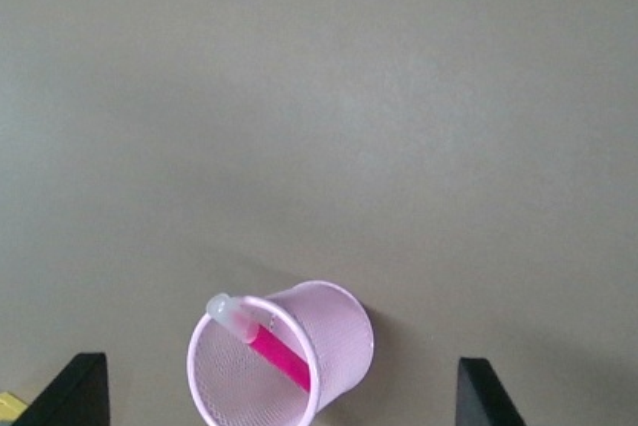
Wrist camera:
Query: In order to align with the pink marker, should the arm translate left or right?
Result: Left
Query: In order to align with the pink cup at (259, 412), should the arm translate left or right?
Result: Left
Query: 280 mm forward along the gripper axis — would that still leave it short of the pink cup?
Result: No
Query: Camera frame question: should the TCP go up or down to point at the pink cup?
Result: Down
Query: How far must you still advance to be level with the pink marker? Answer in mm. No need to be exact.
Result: Approximately 174 mm
